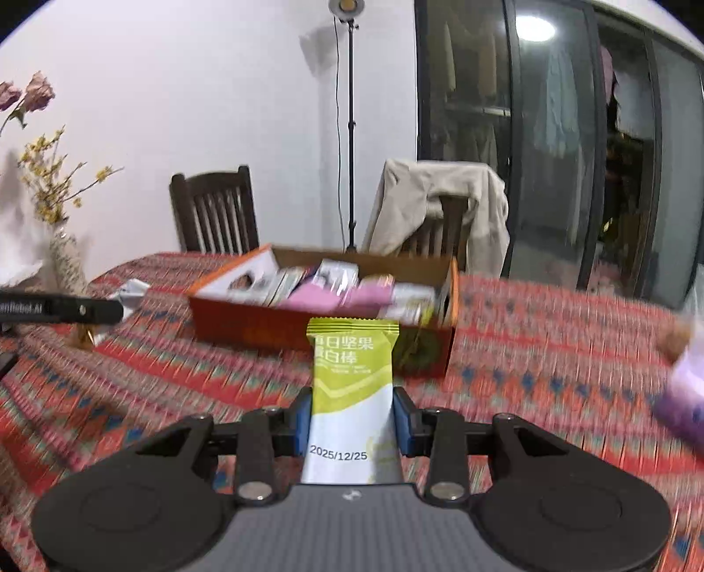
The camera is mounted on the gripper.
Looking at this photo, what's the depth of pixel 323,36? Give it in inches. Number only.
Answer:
55.4
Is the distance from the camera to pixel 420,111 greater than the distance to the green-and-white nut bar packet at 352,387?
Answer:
yes
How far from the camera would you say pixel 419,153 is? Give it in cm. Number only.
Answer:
171.0
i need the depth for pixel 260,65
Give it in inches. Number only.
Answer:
42.5
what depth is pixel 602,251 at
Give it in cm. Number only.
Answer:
276.0
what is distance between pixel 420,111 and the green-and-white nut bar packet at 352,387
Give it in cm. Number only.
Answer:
192.9
